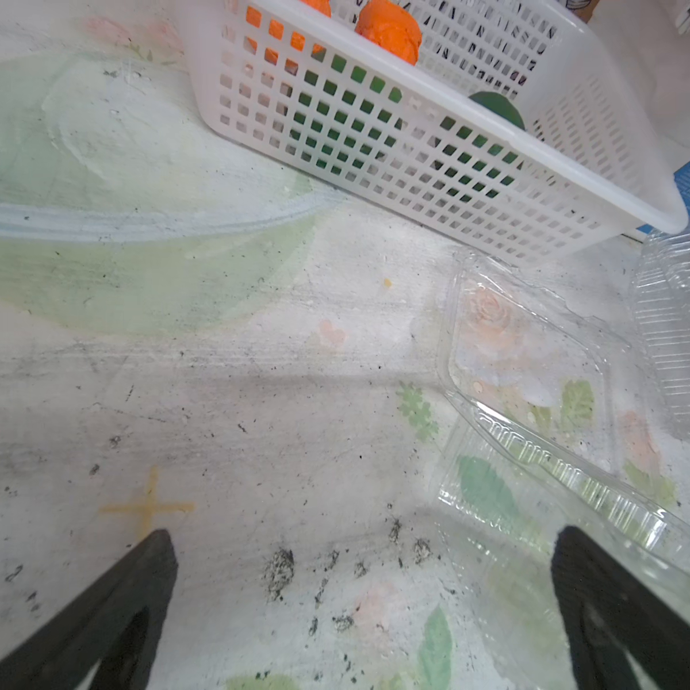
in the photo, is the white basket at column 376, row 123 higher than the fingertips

Yes

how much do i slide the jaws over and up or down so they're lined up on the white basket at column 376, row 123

0.4cm right and 8.9cm up

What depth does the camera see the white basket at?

Roughly 21.6cm

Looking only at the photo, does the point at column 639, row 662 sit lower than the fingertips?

Yes

